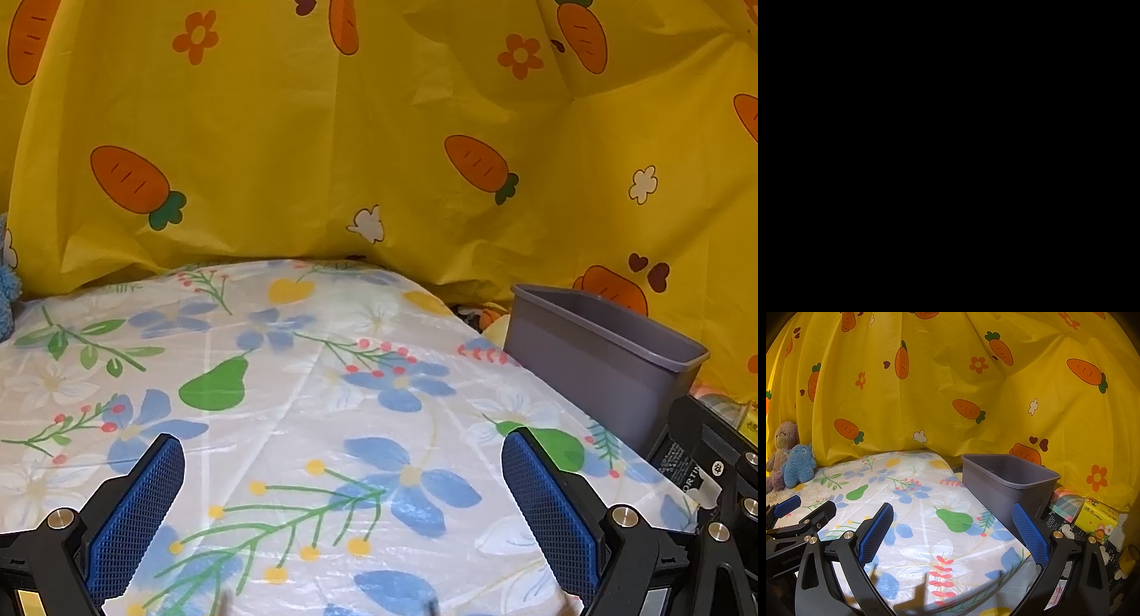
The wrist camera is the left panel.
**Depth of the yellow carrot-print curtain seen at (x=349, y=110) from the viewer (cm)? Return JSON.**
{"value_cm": 45.3}

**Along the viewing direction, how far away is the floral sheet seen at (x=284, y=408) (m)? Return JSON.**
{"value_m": 0.308}

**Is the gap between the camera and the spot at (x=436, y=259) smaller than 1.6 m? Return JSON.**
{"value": true}

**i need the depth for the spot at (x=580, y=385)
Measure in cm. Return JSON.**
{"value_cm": 35.7}

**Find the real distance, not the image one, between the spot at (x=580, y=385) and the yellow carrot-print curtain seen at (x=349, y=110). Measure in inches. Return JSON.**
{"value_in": 16.3}

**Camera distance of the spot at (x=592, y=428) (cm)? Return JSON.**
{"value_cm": 32.3}

